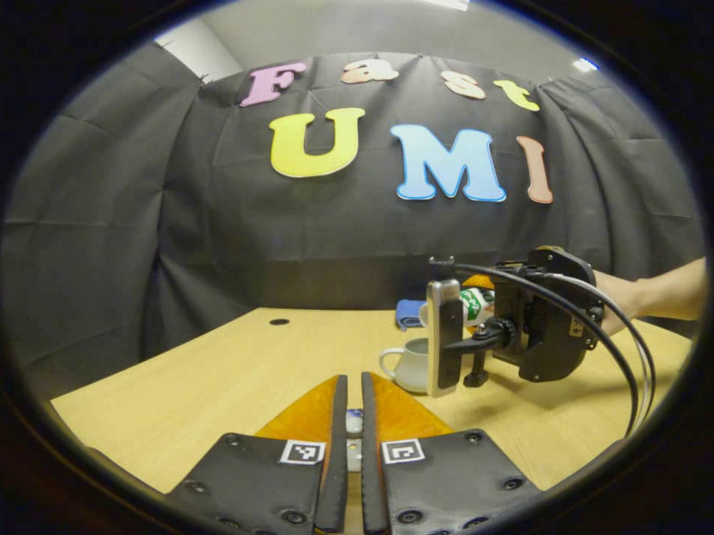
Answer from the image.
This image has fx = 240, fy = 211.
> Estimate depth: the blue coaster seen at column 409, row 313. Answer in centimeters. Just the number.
61.5
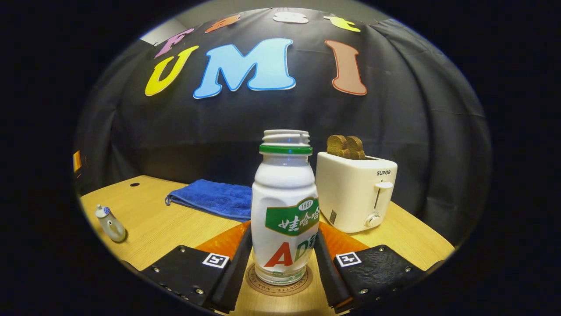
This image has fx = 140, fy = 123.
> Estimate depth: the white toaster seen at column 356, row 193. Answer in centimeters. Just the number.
20.5
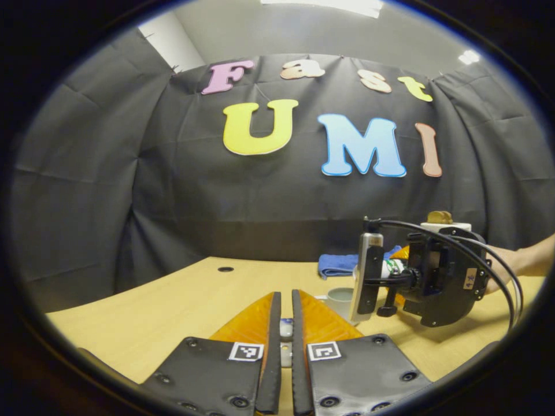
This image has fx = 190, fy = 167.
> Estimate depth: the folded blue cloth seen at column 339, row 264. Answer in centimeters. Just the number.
56.5
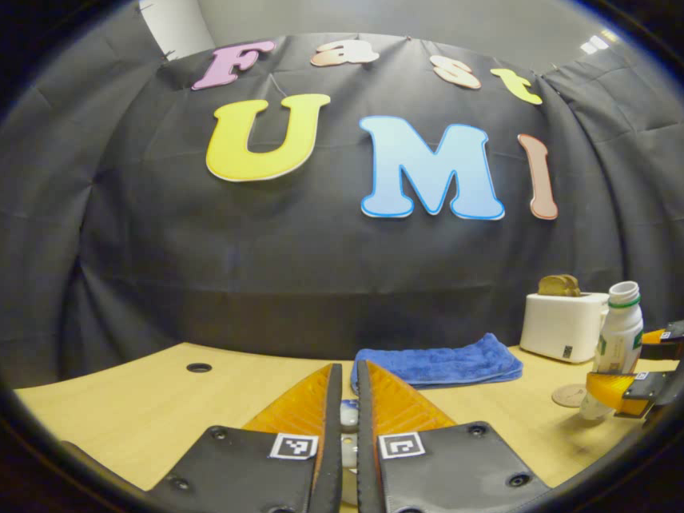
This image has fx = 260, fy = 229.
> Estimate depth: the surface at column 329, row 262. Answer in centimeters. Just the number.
57.2
